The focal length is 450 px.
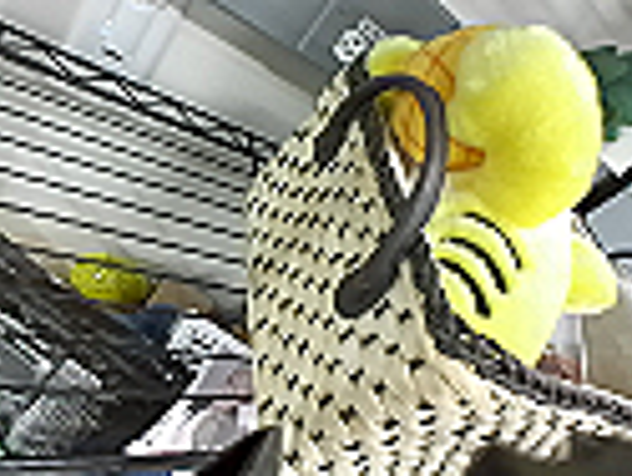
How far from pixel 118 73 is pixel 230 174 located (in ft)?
0.702

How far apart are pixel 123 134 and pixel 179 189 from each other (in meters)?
0.108

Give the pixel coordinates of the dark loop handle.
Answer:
(422, 194)

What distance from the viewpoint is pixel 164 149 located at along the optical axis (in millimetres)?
626

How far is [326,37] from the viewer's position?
0.472m

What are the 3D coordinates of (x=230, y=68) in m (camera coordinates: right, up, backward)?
(-0.097, 0.194, -0.528)

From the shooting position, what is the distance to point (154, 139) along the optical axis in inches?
23.90

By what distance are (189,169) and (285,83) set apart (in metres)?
0.194

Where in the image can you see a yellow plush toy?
[513, 189]

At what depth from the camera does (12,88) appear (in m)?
0.537

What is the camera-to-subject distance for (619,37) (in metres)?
0.586

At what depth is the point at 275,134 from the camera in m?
0.611

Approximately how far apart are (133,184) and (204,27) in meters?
0.257

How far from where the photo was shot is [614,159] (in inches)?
30.26

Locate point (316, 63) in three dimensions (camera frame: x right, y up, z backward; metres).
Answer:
(0.001, 0.187, -0.491)

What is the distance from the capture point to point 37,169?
1.975 ft

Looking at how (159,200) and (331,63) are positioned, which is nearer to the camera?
(331,63)
